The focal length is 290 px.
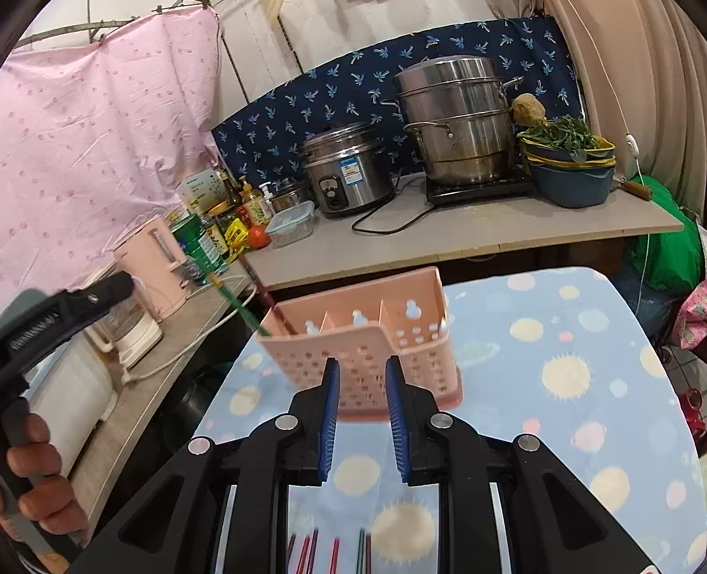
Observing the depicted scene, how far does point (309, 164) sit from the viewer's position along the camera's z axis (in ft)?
2.598

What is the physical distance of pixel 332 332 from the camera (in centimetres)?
24.2

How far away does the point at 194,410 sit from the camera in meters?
0.574

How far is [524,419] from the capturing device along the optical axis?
23.6 cm

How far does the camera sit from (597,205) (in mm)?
463

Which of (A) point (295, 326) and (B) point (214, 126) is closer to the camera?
(A) point (295, 326)

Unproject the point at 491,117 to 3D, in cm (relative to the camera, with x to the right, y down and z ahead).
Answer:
(31.1, -39.2, 52.0)

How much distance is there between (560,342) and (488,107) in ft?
1.736

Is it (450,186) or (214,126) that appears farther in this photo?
(214,126)

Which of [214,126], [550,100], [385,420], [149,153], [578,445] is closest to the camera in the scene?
[578,445]

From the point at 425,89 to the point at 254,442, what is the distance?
69.5 cm

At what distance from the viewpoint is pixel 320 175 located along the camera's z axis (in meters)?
0.785

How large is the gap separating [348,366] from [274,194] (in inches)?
37.51

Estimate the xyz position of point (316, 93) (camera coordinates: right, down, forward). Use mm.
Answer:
(-141, -713, 878)

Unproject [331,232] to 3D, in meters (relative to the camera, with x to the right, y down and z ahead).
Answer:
(-0.061, -0.152, 0.795)

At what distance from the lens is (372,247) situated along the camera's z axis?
0.618 m

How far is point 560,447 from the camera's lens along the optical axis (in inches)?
7.48

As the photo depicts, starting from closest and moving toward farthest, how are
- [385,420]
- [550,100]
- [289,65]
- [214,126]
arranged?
[385,420] < [550,100] < [289,65] < [214,126]

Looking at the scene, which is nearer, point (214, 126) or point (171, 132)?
point (171, 132)

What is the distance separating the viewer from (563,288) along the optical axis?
361mm

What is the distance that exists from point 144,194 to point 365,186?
29.72 inches

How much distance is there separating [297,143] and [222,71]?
57.9cm

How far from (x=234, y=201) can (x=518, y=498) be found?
117.8 cm
